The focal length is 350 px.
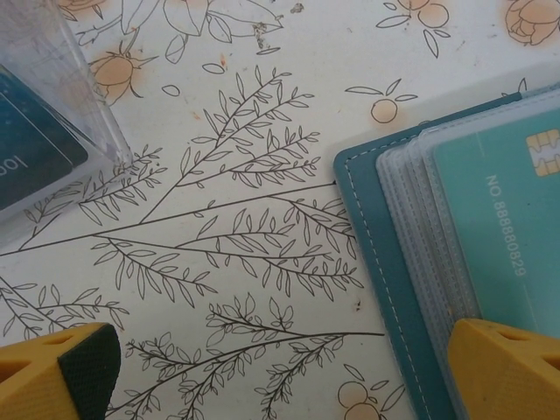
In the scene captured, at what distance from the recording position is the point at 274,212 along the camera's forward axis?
0.355 ft

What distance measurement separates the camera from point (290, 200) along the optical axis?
4.26 inches

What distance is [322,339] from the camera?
10.4 cm

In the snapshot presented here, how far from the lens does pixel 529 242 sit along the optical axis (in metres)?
0.092

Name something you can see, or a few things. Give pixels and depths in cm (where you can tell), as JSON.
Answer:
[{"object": "floral cloth", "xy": [246, 175], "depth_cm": 11.0}, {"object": "clear box", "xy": [52, 105]}]

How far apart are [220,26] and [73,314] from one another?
10.5 centimetres

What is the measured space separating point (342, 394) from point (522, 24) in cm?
13.1

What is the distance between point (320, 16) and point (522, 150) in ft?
0.245

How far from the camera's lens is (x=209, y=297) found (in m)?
0.106

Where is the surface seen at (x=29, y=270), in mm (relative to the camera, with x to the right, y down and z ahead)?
(-79, 19, 109)

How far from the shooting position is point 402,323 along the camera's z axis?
0.330ft

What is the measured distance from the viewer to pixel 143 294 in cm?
10.7

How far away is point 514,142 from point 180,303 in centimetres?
10.8

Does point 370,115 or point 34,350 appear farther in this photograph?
point 370,115

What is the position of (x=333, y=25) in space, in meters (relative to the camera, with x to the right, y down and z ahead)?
(0.019, -0.061, 0.114)

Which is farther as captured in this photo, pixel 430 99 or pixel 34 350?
pixel 430 99

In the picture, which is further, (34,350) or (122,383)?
(122,383)

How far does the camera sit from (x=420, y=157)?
10.0cm
